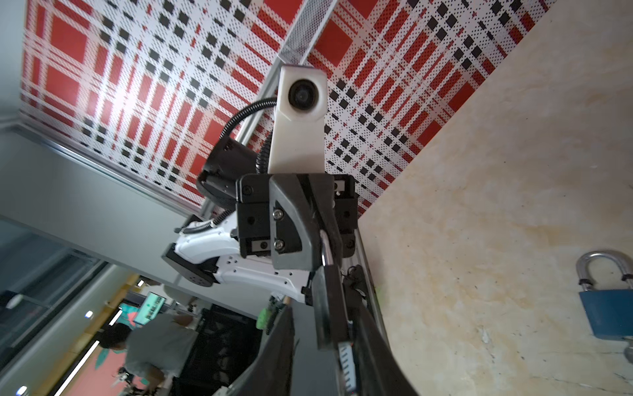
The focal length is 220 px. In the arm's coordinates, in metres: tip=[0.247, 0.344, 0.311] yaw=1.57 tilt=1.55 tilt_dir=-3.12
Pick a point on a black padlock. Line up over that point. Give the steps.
Black padlock: at (328, 309)
Where the gripper would land: (318, 320)
Offset right in the image ≈ 0.009 m
Offset up in the image ≈ 0.000 m
Image right, in the arm's axes = (cos(yaw), sin(yaw)) = (cos(1.57), sin(1.57)) = (0.001, 1.000)
Image up, in the arm's axes = (-sin(yaw), cos(yaw)) = (-1.000, 0.001)
Move = offset right × image right + offset up × image up = 0.009 × (0.001, 1.000) + 0.000 × (-1.000, 0.001) = (0.000, 0.009) m
Target = tip + move = (0.247, 0.344) + (0.000, 0.009) = (0.247, 0.353) m
Length of the move = √(0.000² + 0.009²) = 0.009 m
Lined up to begin with (within 0.02 m)? 0.009 < 0.02, so yes
